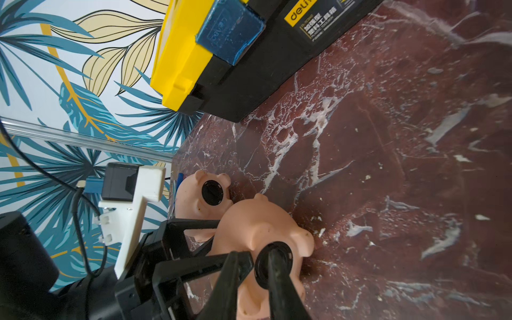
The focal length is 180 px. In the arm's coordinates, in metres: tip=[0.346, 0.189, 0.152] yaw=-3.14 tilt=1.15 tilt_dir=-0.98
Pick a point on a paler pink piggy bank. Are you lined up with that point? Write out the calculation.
Paler pink piggy bank: pixel (256, 226)
Spot straight below the gripper: (364, 250)
Offset right in the picture ≈ -0.056 m
Offset up in the picture ≈ 0.020 m
Picture right, in the arm's axes = (cos(yaw), sin(yaw)) = (cos(-3.14), sin(-3.14)) = (-1.000, -0.002)
Picture up, in the arm's axes = (-sin(yaw), cos(yaw)) = (0.002, -1.000)
Move = offset right × picture right + offset up × picture up = -0.056 × (-1.000, -0.002) + 0.020 × (0.002, -1.000) = (0.056, -0.020) m
Target = tip + move = (0.346, 0.189) + (0.056, -0.020) = (0.402, 0.169) m
Length of the move = √(0.056² + (-0.020)²) = 0.059 m
Lined up (within 0.02 m)? 0.059 ≥ 0.02, so no
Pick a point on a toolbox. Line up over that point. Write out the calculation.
Toolbox: pixel (233, 47)
Spot straight below the gripper: (364, 250)
Offset right in the picture ≈ -0.054 m
Offset up in the picture ≈ 0.212 m
Picture right, in the arm's axes = (cos(yaw), sin(yaw)) = (cos(-3.14), sin(-3.14)) = (-1.000, -0.002)
Picture up, in the arm's axes = (-sin(yaw), cos(yaw)) = (0.002, -1.000)
Move = offset right × picture right + offset up × picture up = -0.054 × (-1.000, -0.002) + 0.212 × (0.002, -1.000) = (0.054, -0.212) m
Target = tip + move = (0.346, 0.189) + (0.054, -0.212) = (0.400, -0.023) m
Length of the move = √(0.054² + (-0.212)²) = 0.219 m
Lined up to begin with (within 0.02 m)? 0.219 ≥ 0.02, so no
